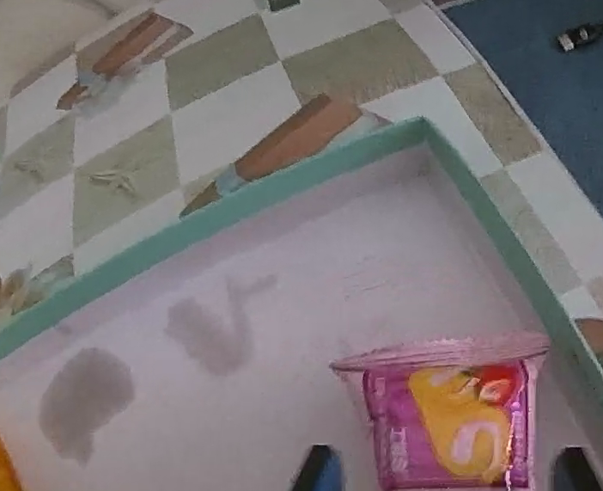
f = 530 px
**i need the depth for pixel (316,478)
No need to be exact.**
4 in

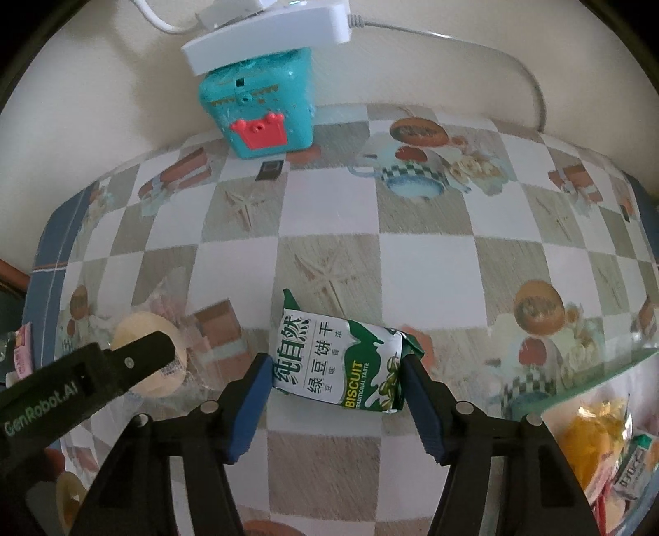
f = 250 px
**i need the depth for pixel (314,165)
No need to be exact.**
7 in

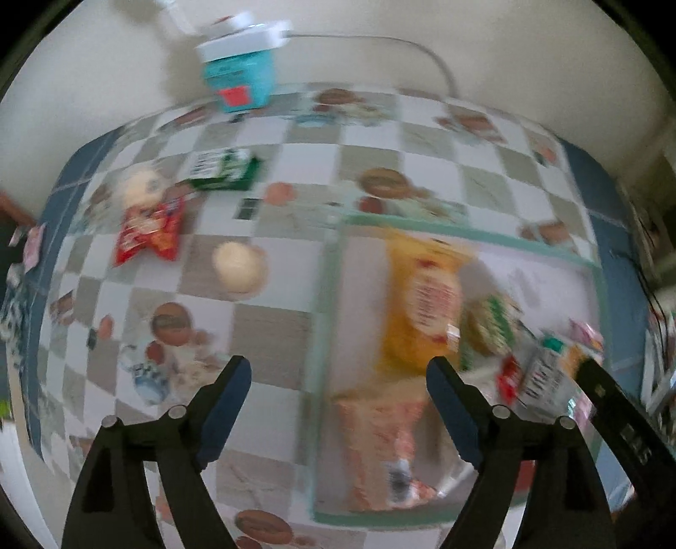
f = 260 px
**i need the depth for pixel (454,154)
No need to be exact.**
10 in

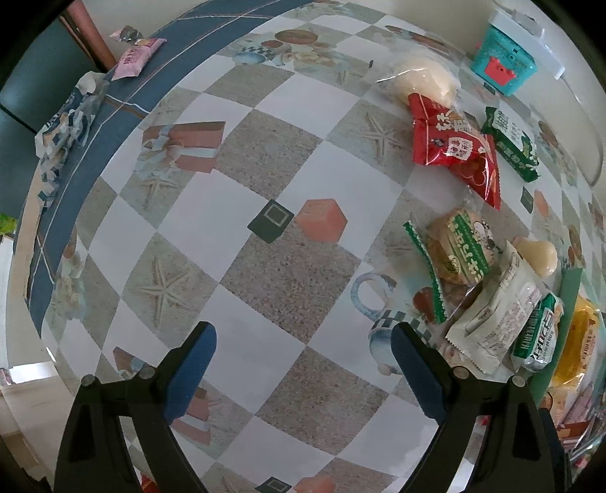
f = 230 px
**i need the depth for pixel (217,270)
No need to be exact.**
6 in

